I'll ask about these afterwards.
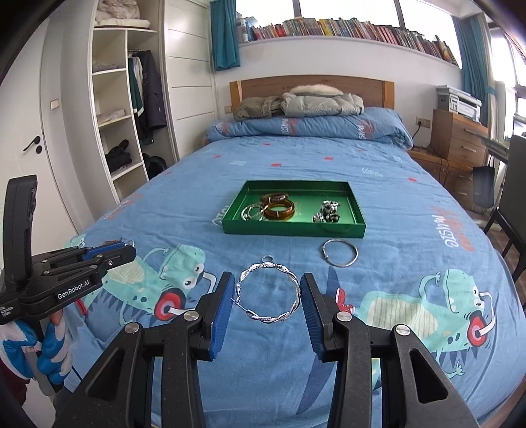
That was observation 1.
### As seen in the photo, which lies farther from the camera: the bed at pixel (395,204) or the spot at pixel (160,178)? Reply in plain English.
The spot at pixel (160,178), by depth.

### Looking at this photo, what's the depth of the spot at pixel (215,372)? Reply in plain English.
Looks like 0.206 m.

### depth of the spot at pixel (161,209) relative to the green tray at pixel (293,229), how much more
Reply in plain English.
The spot at pixel (161,209) sits 0.172 m further back.

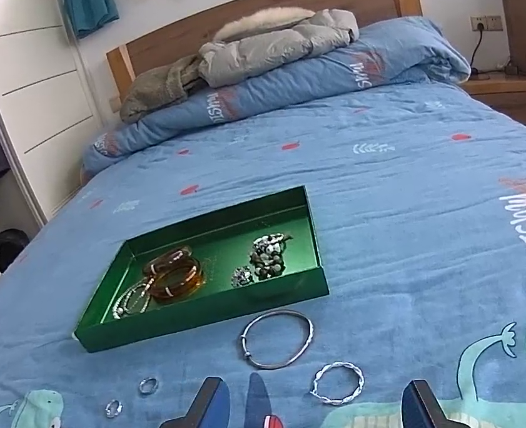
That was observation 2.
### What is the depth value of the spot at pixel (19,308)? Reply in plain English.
Around 0.622 m.

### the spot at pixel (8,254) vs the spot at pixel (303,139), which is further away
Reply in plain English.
The spot at pixel (8,254) is further.

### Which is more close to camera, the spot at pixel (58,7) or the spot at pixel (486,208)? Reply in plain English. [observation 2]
The spot at pixel (486,208) is closest.

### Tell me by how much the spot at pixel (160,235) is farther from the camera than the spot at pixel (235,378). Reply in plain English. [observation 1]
It's 0.260 m deeper.

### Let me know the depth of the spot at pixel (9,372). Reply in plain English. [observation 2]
It's 0.442 m away.

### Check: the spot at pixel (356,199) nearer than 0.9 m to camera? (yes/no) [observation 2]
Yes.

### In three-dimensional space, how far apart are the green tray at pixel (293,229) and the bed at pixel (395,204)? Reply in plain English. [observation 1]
My estimate is 0.330 m.

